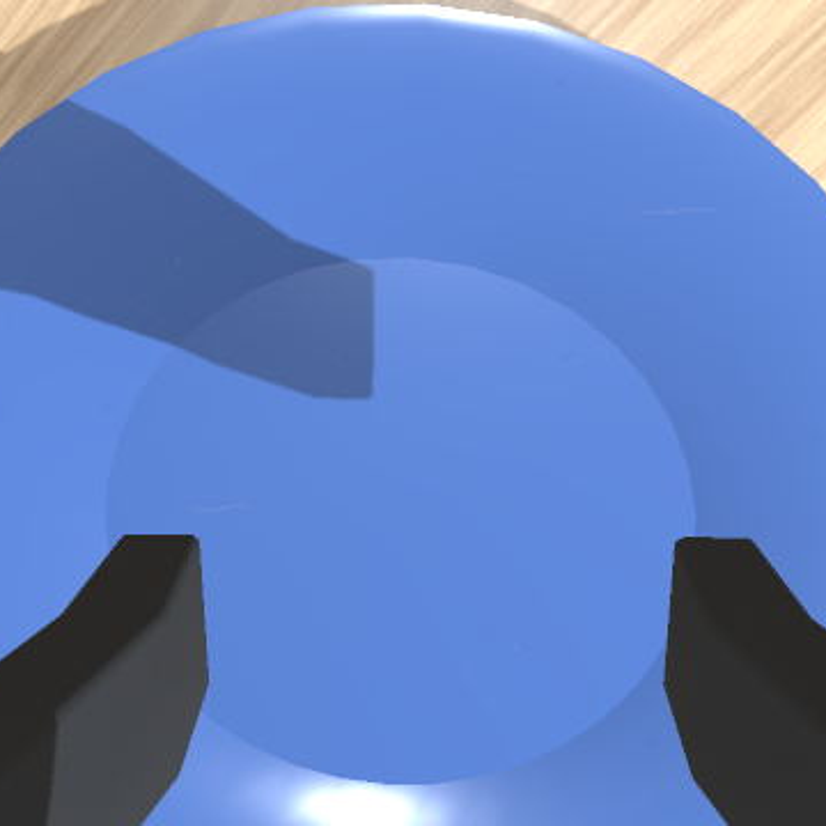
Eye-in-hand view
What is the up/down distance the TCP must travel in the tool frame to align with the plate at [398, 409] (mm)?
4mm up
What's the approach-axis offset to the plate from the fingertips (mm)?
61mm
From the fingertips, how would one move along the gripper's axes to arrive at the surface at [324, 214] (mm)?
17mm left, then 38mm up, then 56mm forward
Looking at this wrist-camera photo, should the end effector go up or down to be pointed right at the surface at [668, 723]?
down
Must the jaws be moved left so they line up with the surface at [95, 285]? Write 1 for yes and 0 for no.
1
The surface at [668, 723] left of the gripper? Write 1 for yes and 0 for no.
0
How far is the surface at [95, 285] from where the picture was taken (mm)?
194mm
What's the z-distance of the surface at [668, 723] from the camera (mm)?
225mm
